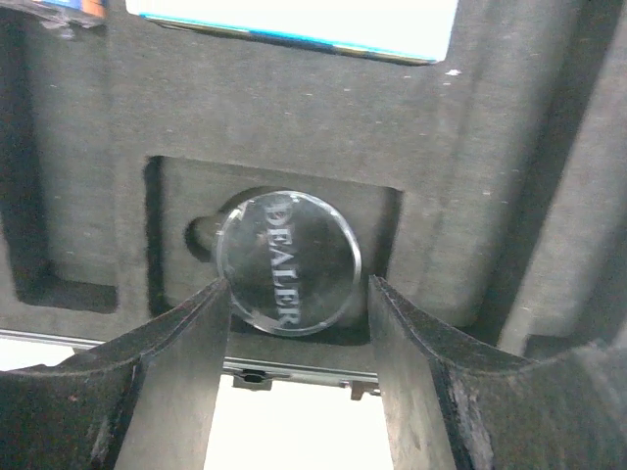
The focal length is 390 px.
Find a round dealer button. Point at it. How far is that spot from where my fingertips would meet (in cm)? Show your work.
Where the fingertips would meet: at (301, 288), depth ≈ 14.9 cm
Round dealer button: at (288, 257), depth ≈ 15.2 cm
Forward = object depth - fingertip depth = 15.2 - 14.9 = 0.3 cm
Right of the fingertips ≈ -0.5 cm
Down from the fingertips ≈ -1.2 cm
Straight-line distance = sqrt(forward^2 + right^2 + down^2) = sqrt(0.3^2 + (-0.5)^2 + (-1.2)^2) = 1.3 cm
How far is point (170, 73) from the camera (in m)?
0.121
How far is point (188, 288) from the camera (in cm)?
16.0
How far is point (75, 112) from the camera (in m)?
0.144
